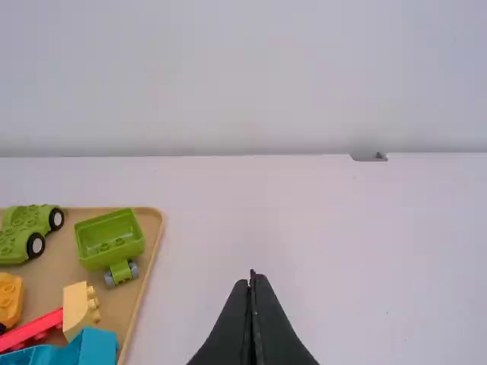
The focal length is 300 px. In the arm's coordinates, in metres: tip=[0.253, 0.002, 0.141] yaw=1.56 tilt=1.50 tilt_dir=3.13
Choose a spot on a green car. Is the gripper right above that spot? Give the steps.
Green car: at (22, 238)
Where the gripper would land: below the image
Offset right in the image: about -0.256 m
Offset up in the image: about 0.190 m
Image right, in the arm's axes = (cos(yaw), sin(yaw)) = (cos(1.56), sin(1.56)) = (0.011, 1.000)
Image up, in the arm's axes = (-sin(yaw), cos(yaw)) = (-1.000, 0.011)
Move = offset right * image right + offset up * image up = -0.256 * (0.011, 1.000) + 0.190 * (-1.000, 0.011) = (-0.193, -0.254) m
New position = tip + move = (0.253, 0.002) + (-0.193, -0.254) = (0.060, -0.252) m
Distance to move = sqrt((-0.193)^2 + (-0.254)^2) = 0.319 m
Lined up (within 0.02 m)? 0.319 >= 0.02, so no
